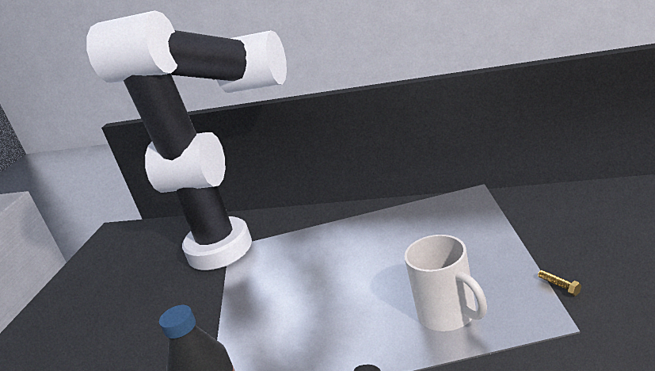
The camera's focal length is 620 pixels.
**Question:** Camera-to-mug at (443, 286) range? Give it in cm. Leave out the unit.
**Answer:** 70.3

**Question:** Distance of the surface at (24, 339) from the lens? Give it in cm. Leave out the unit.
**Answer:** 93.5

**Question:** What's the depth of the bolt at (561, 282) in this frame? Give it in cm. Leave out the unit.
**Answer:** 74.3

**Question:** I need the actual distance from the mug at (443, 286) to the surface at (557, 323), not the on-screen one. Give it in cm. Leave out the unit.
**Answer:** 13.5

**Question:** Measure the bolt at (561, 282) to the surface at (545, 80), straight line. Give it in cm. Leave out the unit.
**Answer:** 39.3

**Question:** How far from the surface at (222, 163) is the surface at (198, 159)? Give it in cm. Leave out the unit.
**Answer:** 7.3

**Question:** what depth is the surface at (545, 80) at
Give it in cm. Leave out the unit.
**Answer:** 100.4

